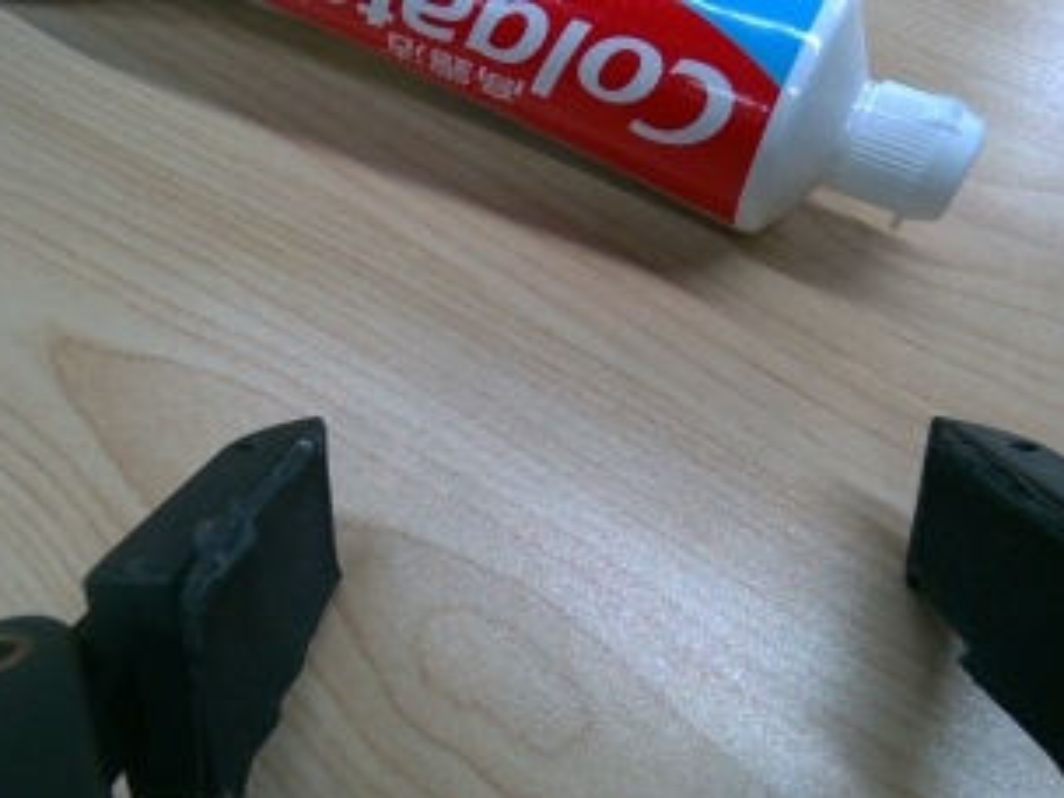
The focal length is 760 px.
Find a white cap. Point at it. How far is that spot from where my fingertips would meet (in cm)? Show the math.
Where the fingertips would meet: at (615, 463), depth ≈ 11.2 cm
White cap: at (915, 134), depth ≈ 10.9 cm
Ahead = object depth - fingertip depth = 10.9 - 11.2 = -0.3 cm
Right of the fingertips ≈ 4.3 cm
Down from the fingertips ≈ -4.7 cm
Straight-line distance = √(ahead² + right² + down²) = √((-0.3)² + 4.3² + (-4.7)²) = 6.4 cm
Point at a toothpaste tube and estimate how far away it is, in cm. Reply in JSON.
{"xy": [712, 96], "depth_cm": 10.6}
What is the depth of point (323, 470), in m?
0.09
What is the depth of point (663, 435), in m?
0.11
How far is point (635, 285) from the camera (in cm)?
12.8
